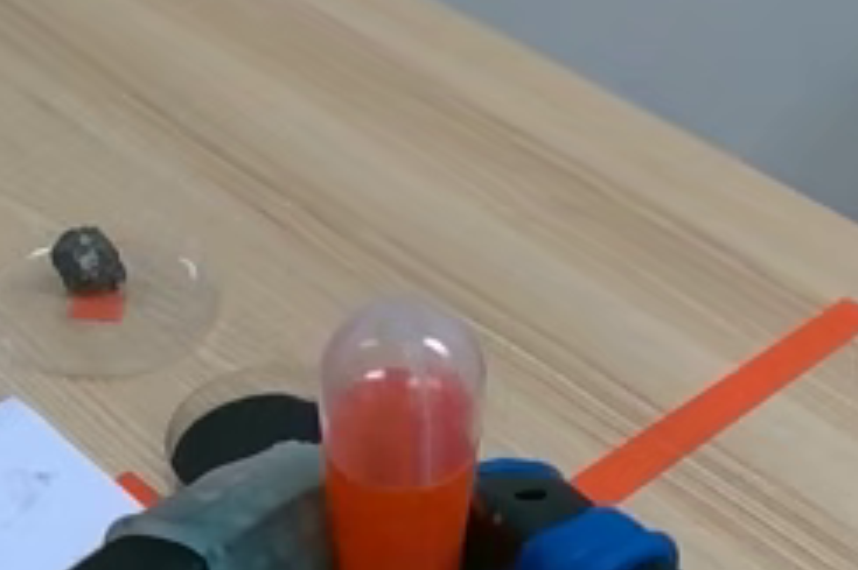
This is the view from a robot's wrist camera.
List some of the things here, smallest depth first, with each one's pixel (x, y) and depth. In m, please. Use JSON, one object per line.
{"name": "clear petri dish", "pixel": [232, 417], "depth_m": 0.505}
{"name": "dark gray rock", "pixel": [85, 264], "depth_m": 0.539}

